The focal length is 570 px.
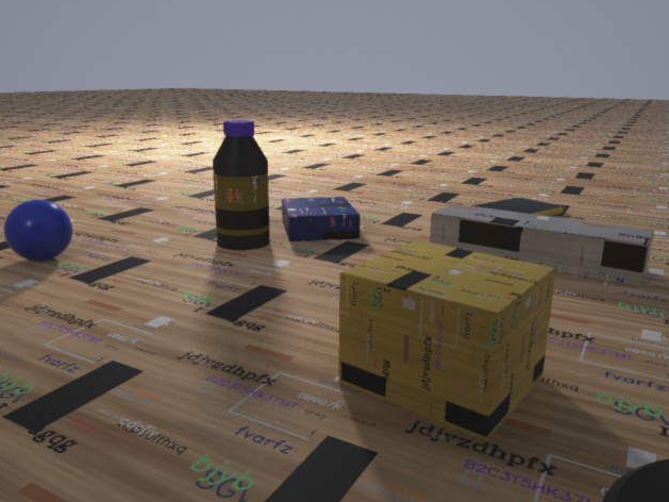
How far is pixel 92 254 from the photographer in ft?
1.817

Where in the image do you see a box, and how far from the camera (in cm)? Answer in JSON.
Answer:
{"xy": [445, 333], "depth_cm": 27.5}

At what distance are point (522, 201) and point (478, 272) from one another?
0.491 m

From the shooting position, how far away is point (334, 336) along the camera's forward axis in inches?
15.19

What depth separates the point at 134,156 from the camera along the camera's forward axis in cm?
119.2

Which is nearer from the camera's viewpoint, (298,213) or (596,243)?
(596,243)

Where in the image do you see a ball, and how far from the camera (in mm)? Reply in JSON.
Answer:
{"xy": [37, 230], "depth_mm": 505}

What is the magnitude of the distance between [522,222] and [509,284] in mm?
258

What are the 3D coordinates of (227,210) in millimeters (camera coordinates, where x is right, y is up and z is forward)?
(-105, 40, 561)

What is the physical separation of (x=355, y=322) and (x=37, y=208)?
1.149ft

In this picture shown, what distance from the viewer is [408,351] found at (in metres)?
0.291

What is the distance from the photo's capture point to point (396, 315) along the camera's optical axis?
29.0 cm

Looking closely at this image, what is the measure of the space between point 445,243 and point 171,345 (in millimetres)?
297

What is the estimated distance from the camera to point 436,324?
277 mm

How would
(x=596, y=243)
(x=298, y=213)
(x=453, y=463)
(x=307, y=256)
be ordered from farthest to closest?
(x=298, y=213)
(x=307, y=256)
(x=596, y=243)
(x=453, y=463)

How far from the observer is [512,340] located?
278 mm

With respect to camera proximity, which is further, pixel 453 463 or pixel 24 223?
pixel 24 223

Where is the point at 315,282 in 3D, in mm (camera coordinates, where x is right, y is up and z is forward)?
(-16, -27, 485)

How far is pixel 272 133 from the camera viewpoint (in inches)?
65.78

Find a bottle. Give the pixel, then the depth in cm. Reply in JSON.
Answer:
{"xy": [240, 189], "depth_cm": 55.3}
